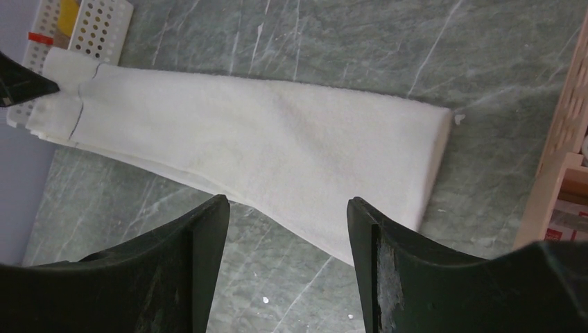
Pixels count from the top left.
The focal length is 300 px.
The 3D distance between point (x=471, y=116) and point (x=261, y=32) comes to 27.6 cm.
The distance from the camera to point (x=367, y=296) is 10.2 cm.
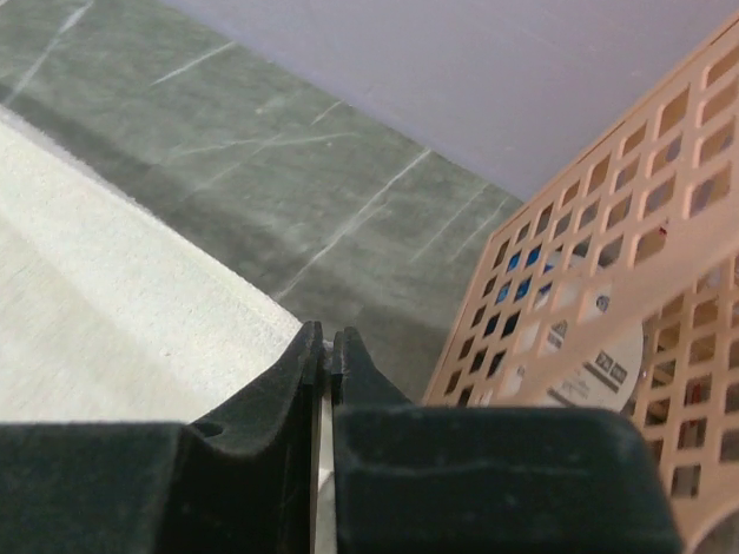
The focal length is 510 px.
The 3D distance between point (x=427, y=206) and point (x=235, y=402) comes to 25.9 cm.
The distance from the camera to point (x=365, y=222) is 31.3 cm.
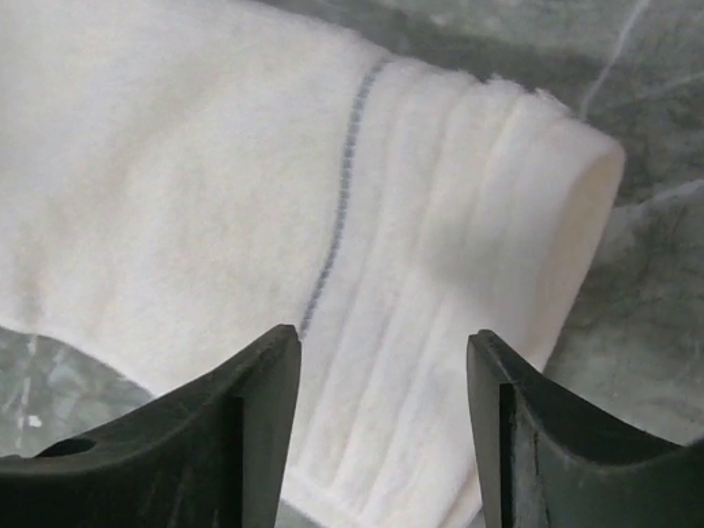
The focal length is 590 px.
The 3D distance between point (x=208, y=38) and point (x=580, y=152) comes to 13.2 cm.
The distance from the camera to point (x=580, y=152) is 14.9 cm.
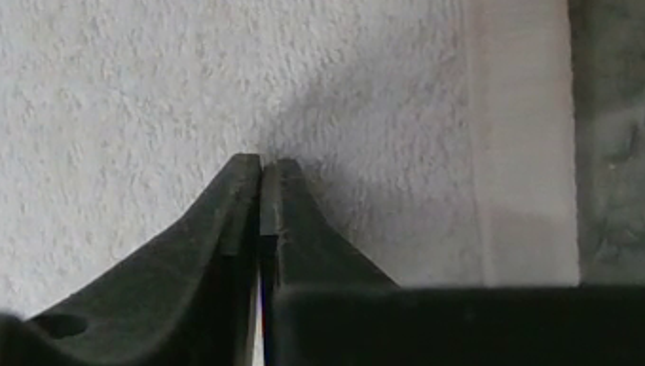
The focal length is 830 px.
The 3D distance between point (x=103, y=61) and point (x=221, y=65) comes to 2.7 cm.
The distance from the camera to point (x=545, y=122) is 13.1 cm.
